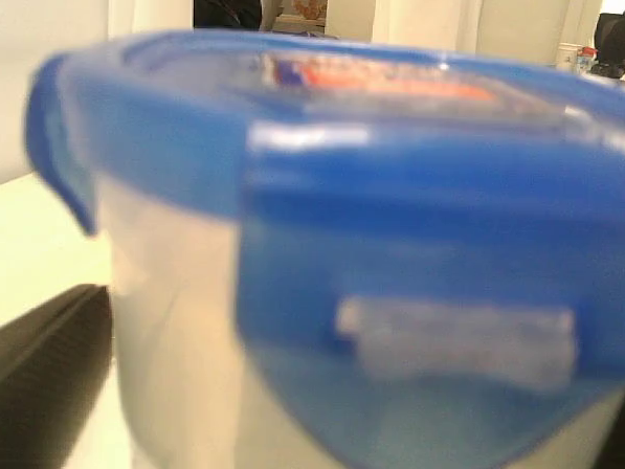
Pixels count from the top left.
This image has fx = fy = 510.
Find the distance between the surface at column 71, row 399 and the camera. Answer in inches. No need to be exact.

About 4 inches.

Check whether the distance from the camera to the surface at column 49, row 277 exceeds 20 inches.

No.

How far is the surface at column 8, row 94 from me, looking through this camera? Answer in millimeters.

About 436 millimeters.

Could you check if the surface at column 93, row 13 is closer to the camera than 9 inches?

No.

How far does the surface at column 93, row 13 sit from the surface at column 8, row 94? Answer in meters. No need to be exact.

About 0.13 meters.

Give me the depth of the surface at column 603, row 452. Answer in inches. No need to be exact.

About 3 inches.

